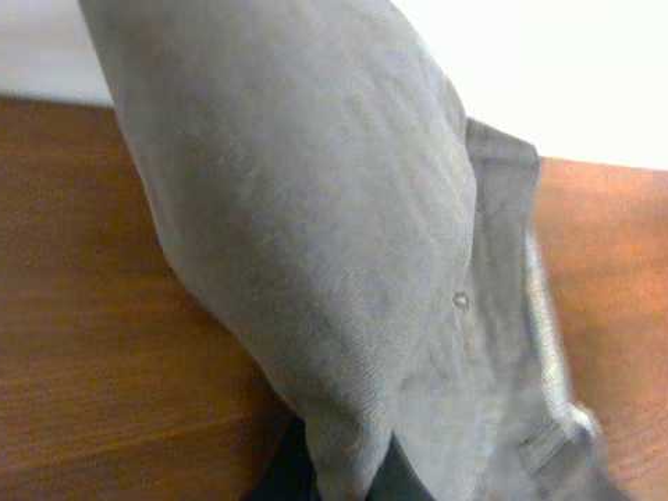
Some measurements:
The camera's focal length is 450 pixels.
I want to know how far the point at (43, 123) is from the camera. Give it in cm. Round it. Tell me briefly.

Estimated at 20 centimetres.

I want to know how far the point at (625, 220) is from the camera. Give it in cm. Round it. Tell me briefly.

Estimated at 43 centimetres.

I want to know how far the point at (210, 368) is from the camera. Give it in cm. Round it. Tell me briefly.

Estimated at 20 centimetres.

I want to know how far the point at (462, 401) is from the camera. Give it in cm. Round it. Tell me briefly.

Estimated at 24 centimetres.

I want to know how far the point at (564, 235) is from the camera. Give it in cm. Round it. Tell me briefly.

Estimated at 37 centimetres.

